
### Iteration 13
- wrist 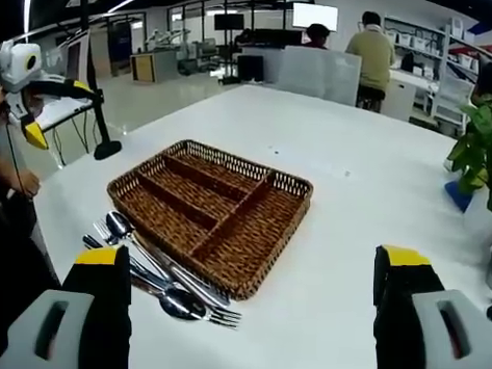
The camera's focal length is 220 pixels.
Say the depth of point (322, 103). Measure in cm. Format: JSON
{"result_cm": 102.7}


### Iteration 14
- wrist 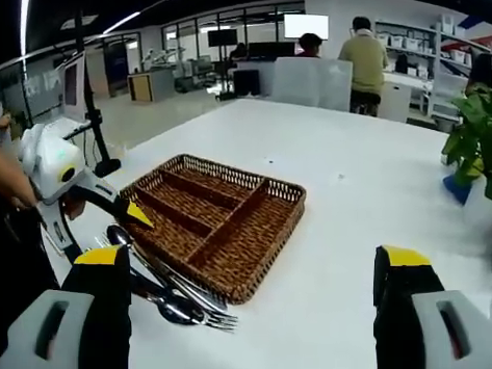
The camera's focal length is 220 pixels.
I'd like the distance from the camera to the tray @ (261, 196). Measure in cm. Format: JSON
{"result_cm": 46.6}


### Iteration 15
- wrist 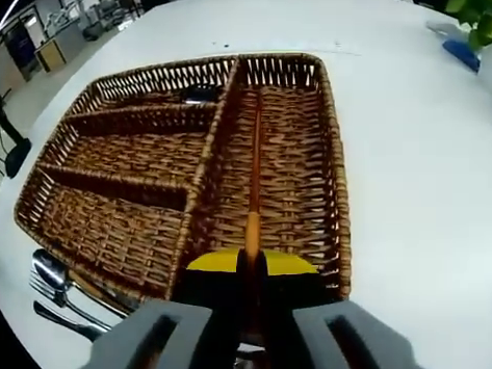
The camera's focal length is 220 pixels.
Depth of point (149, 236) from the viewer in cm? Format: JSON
{"result_cm": 18.1}

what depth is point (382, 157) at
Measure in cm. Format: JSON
{"result_cm": 19.5}

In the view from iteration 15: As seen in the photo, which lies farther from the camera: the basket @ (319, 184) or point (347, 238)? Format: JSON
{"result": "basket @ (319, 184)"}

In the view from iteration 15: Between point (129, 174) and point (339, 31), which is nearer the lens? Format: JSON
{"result": "point (129, 174)"}

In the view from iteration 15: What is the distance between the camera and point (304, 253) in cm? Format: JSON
{"result_cm": 15.8}

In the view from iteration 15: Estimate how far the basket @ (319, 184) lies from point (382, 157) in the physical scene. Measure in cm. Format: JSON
{"result_cm": 8.2}

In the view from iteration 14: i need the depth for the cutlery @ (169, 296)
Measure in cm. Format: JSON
{"result_cm": 29.6}

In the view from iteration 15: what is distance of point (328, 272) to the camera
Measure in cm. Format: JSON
{"result_cm": 13.6}

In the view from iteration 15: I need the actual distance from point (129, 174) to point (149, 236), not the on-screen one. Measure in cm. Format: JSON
{"result_cm": 8.1}

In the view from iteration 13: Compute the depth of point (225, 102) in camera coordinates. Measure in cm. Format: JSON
{"result_cm": 98.7}

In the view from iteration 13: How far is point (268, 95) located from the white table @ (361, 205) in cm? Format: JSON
{"result_cm": 83.4}

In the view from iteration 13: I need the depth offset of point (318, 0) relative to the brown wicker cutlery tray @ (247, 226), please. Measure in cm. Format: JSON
{"result_cm": 293.8}

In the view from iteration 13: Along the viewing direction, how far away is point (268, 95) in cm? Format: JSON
{"result_cm": 108.6}

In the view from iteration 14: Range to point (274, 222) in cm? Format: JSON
{"result_cm": 42.4}

